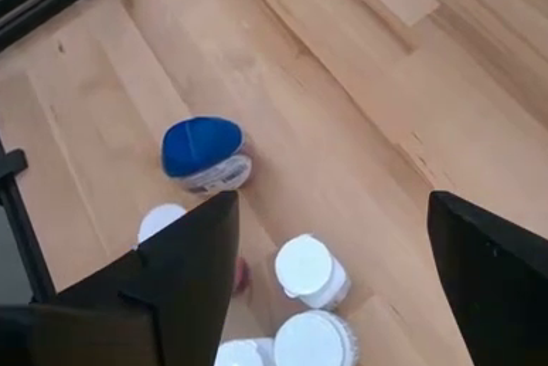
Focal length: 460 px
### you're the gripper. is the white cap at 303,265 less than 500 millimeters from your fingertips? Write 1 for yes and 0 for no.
1

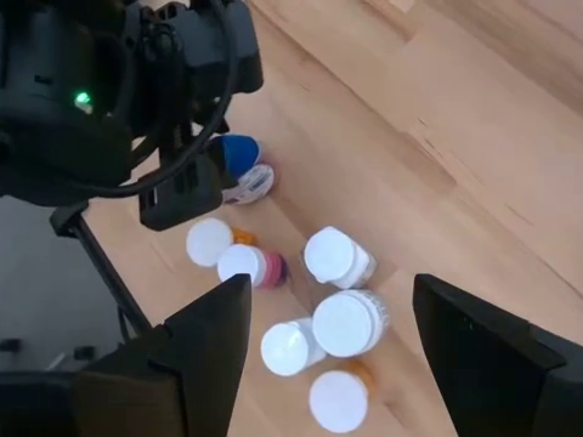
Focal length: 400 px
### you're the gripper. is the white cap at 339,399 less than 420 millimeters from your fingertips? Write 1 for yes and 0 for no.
1

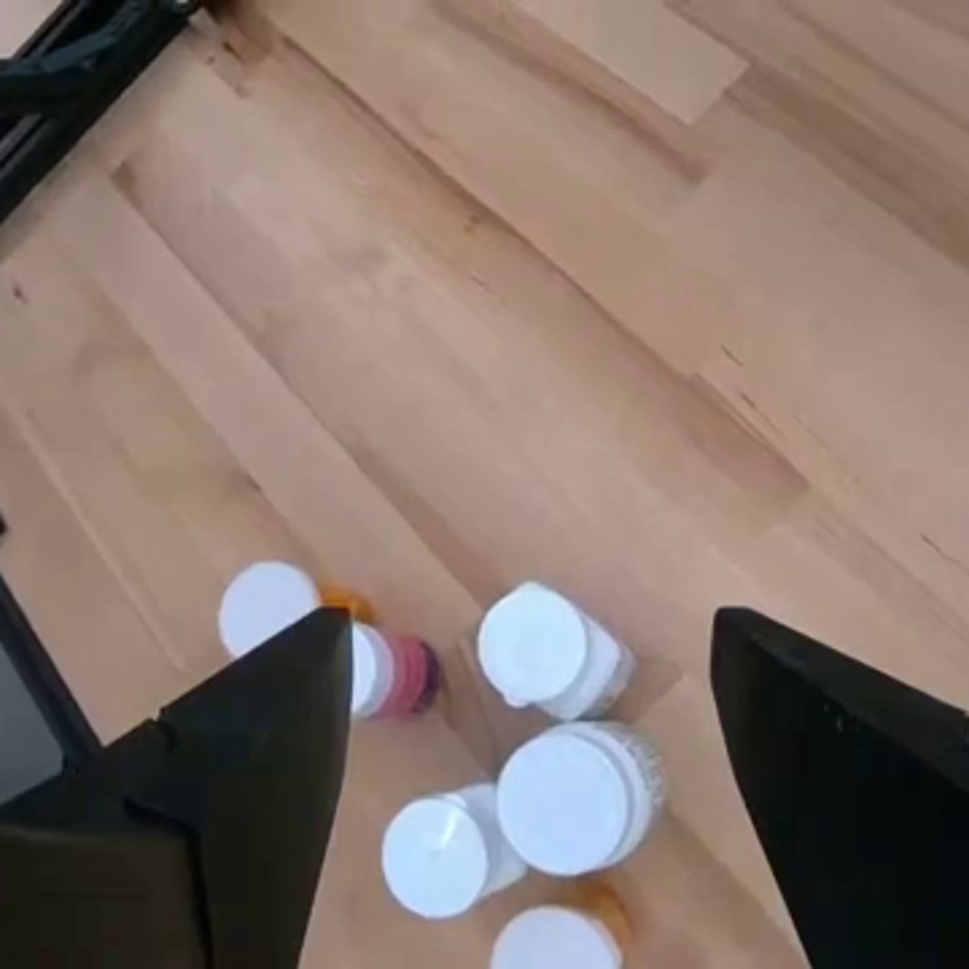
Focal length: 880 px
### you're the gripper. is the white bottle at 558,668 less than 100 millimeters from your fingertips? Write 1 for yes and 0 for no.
0

